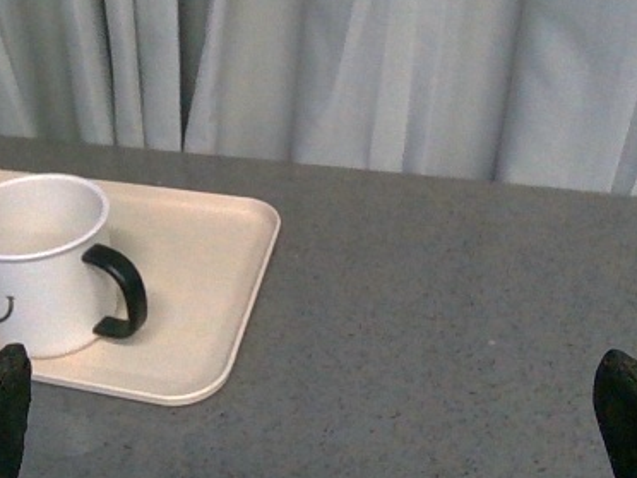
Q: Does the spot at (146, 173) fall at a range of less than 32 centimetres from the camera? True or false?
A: false
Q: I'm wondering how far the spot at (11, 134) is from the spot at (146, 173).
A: about 18.0 centimetres
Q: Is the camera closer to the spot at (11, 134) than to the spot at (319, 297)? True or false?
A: false
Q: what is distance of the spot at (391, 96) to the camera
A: about 60.1 centimetres
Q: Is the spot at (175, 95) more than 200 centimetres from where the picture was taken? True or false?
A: false
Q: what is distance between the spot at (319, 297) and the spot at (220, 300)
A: about 7.1 centimetres
